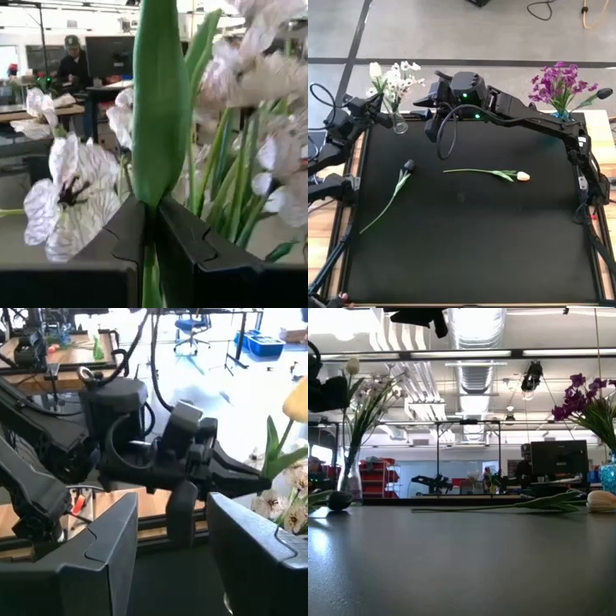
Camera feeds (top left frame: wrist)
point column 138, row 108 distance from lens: 0.10 m
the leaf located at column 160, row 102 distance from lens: 0.10 m
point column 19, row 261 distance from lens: 1.72 m
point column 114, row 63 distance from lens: 3.10 m
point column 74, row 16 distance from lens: 3.86 m
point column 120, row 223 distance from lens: 0.08 m
